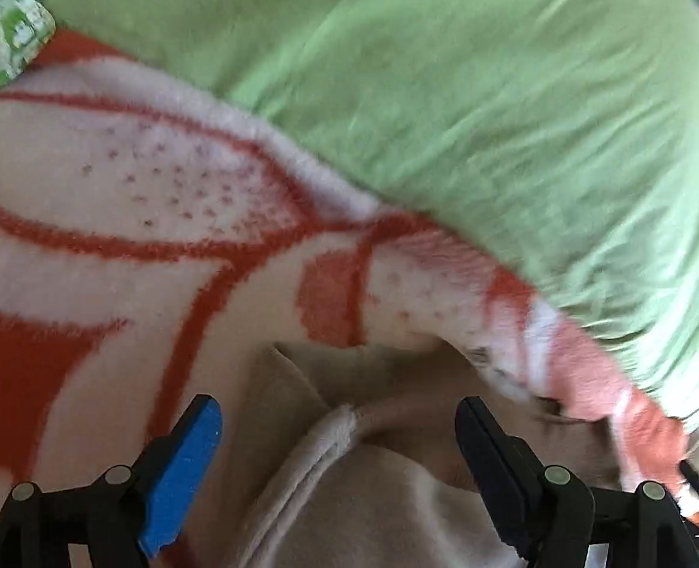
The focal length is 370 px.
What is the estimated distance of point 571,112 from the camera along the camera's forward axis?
0.191 m

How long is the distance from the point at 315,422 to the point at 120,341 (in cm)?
11.1

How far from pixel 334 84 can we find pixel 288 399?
191 mm

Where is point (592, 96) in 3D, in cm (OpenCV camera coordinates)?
(15.7, -12.3, 17.8)

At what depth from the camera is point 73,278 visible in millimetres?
164

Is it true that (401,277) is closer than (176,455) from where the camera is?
No

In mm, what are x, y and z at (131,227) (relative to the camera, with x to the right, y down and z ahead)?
(-132, -36, 195)

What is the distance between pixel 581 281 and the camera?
298mm

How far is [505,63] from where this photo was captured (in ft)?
0.586

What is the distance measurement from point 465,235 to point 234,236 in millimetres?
181

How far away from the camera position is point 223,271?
21.5 cm

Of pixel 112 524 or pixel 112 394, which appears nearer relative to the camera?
pixel 112 524

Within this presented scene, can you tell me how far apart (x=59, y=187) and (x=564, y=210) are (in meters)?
0.357

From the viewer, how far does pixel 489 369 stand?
11.81 inches

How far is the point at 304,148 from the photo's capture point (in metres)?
0.257

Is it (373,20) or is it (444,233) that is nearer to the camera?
(373,20)

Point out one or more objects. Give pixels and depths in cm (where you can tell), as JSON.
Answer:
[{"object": "small cream-beige fleece garment", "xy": [346, 546]}, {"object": "orange-and-white patterned fleece blanket", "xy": [65, 235], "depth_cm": 16.9}]

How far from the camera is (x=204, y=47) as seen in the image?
195mm
